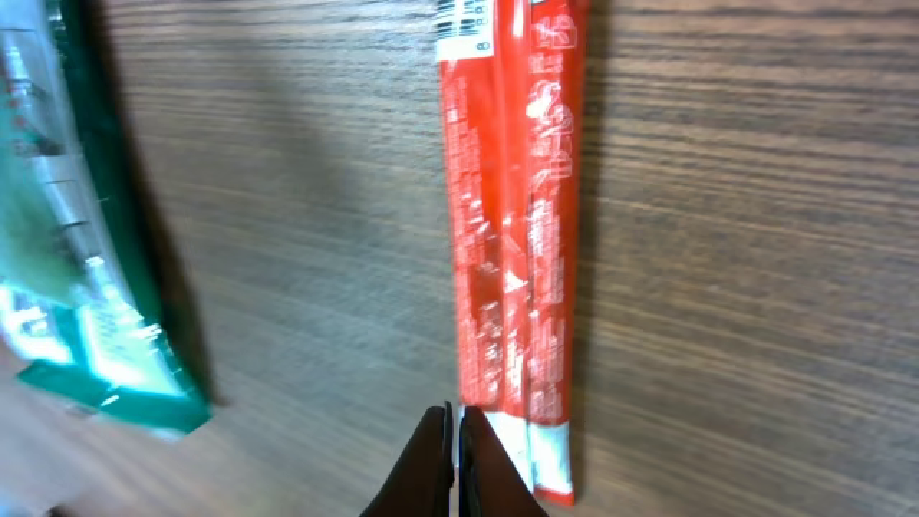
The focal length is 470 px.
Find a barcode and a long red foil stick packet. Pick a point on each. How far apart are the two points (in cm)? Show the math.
Barcode: at (464, 30), depth ~ 9.4 cm
Long red foil stick packet: at (511, 42), depth ~ 9.1 cm
Offset in the image plane ~ 1.0 cm
Depth offset = 9.4 - 9.1 = 0.3 cm
Total distance = sqrt(offset in the image plane**2 + depth offset**2) = sqrt(1.0**2 + 0.3**2) = 1.0 cm
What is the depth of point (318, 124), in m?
0.13
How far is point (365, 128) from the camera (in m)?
0.12
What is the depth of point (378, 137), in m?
0.12
